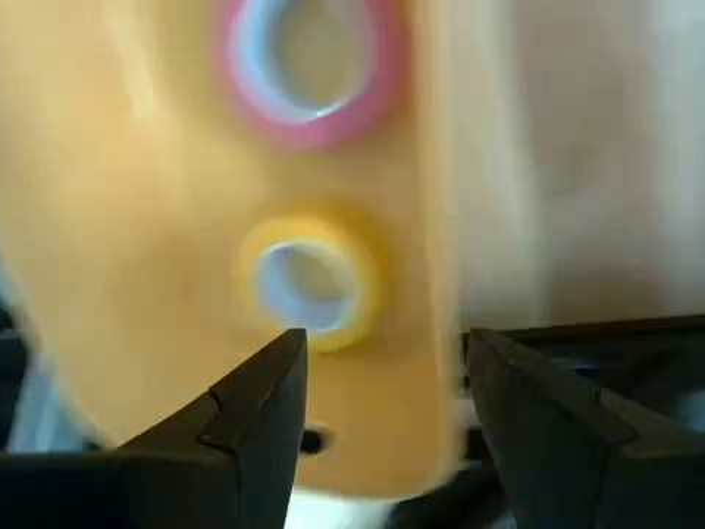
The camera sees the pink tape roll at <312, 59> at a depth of 6.8 inches.
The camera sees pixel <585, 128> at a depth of 6.4 inches.
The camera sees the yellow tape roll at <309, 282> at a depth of 8.3 inches.
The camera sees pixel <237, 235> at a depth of 8.5 inches.
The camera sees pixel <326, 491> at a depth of 6.3 inches.
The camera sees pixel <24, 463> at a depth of 1.4 inches.
